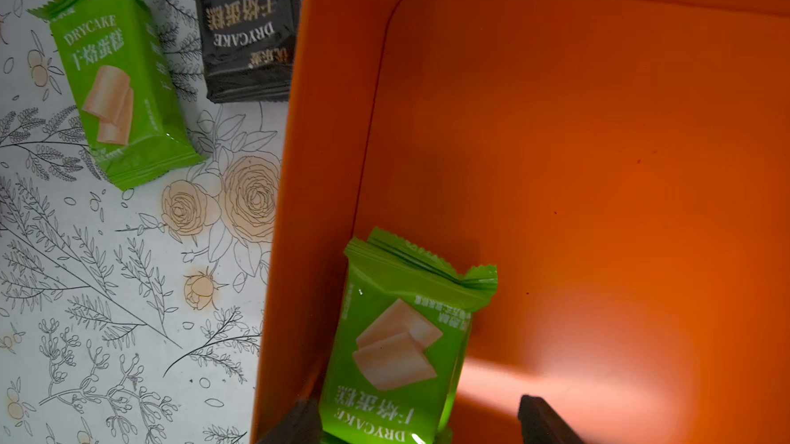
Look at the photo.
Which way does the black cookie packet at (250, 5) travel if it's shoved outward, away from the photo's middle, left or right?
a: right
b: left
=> b
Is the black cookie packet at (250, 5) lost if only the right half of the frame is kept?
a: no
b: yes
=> b
